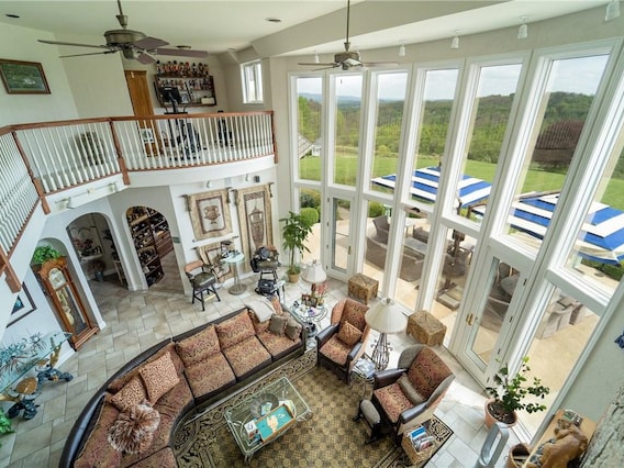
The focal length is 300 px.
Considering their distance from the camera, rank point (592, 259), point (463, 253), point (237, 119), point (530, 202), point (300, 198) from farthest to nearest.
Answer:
point (300, 198)
point (237, 119)
point (463, 253)
point (530, 202)
point (592, 259)

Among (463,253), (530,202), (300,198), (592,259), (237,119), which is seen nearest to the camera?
(592,259)

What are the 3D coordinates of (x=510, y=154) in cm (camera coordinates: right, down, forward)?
(263, -105, 398)

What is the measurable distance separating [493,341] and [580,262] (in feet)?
6.26

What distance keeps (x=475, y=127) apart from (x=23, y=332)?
7.77 m

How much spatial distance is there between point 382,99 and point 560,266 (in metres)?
3.94

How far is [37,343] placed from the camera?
484 cm

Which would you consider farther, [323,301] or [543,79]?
[323,301]

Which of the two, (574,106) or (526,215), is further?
(526,215)

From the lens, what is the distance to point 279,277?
7.87 meters

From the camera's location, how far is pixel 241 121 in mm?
6408

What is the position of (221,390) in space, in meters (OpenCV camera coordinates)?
(-1.34, 2.32, 4.50)

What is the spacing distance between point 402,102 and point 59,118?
21.0ft

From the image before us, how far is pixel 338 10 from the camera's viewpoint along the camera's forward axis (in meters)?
4.36

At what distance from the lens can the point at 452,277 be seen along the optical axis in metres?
5.65

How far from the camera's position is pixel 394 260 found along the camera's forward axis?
21.0 ft

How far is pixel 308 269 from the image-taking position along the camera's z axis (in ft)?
18.0

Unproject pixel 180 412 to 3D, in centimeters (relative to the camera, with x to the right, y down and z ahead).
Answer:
(-177, 241, 412)

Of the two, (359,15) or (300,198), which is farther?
(300,198)

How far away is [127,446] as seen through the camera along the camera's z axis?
3370 mm

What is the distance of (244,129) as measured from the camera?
6.57m

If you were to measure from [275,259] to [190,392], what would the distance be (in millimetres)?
3624

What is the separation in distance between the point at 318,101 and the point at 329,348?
16.4ft
